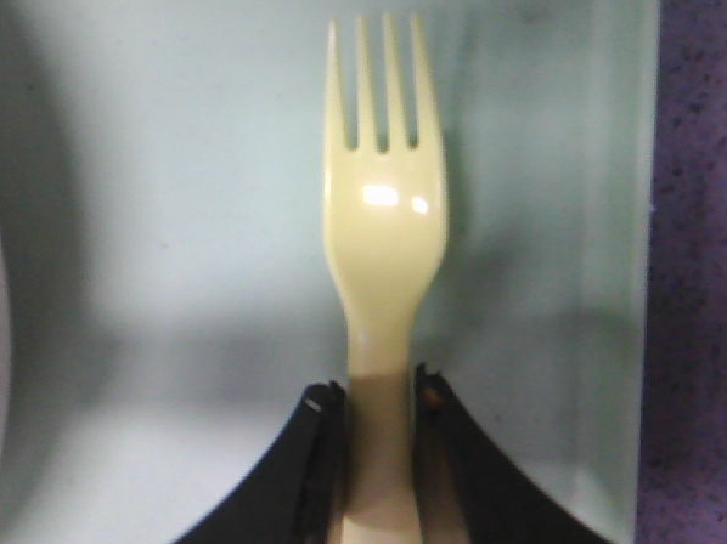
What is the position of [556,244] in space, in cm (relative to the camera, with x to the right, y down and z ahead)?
(4.2, -0.6, 13.0)

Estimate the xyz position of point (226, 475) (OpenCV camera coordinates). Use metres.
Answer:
(-0.031, 0.047, 0.139)

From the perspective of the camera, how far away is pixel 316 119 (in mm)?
127

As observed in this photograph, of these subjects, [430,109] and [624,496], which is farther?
[624,496]

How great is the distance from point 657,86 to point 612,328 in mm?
52

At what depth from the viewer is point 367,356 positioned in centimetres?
11.2

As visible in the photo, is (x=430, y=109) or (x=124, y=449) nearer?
(x=430, y=109)

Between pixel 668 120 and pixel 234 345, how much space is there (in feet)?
0.347

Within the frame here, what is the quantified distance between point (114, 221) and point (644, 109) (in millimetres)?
115

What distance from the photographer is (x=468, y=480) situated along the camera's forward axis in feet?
0.257

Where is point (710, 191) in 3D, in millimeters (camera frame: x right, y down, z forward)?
(75, -17, 130)

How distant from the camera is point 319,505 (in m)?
0.079

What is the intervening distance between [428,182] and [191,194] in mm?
52

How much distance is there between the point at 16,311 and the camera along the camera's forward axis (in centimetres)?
13.5

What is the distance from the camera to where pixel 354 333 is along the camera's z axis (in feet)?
0.373

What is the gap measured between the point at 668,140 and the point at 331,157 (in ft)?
0.239

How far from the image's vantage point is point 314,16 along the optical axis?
0.408ft

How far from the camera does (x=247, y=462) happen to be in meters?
0.139

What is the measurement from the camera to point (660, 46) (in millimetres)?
125

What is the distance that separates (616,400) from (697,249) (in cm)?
3.7

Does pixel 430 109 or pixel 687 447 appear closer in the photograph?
pixel 430 109
